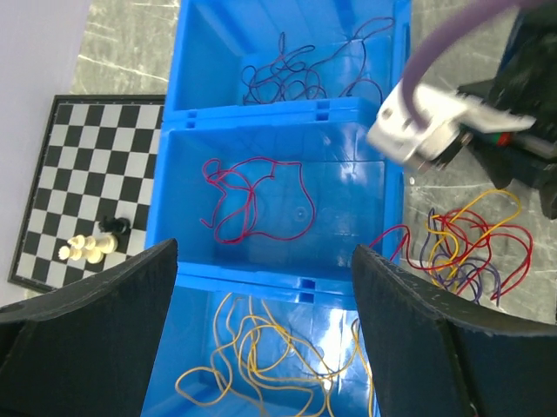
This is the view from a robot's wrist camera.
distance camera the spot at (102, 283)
About 0.095 m.

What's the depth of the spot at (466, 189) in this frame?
About 0.343 m.

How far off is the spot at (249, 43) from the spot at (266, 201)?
About 0.205 m.

